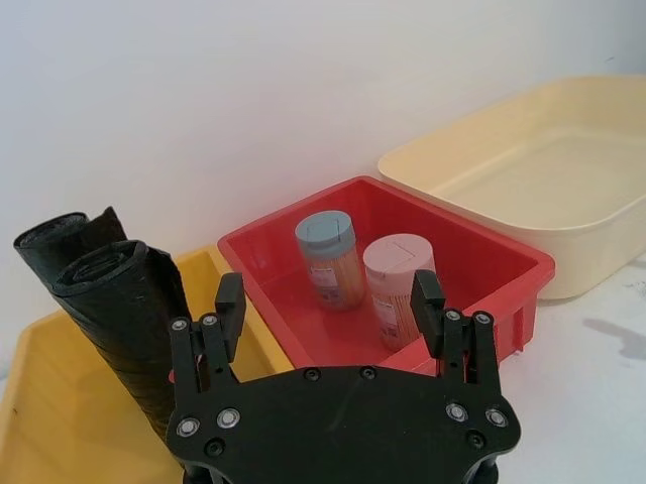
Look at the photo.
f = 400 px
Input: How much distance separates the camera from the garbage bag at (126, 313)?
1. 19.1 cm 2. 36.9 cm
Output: 1. 19.1 cm
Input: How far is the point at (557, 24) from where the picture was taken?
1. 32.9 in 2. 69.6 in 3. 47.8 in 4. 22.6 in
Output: 4. 22.6 in
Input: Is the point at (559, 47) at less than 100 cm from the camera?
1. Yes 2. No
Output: 1. Yes
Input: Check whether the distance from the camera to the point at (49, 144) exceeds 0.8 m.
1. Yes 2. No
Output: 2. No
